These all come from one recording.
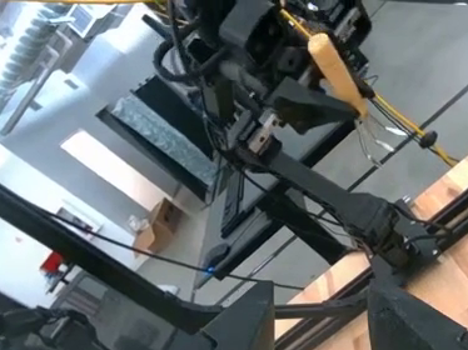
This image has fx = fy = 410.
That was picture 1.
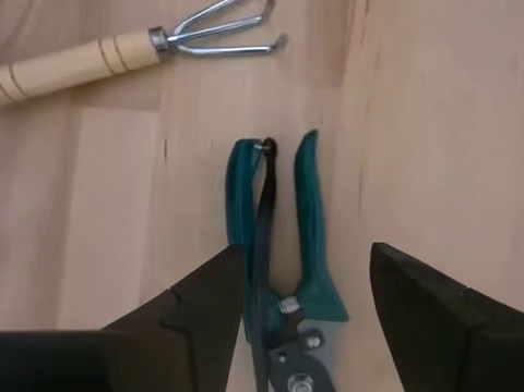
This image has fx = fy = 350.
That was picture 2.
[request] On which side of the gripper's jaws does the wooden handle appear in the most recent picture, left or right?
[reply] left
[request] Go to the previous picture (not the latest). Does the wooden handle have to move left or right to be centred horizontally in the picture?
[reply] left
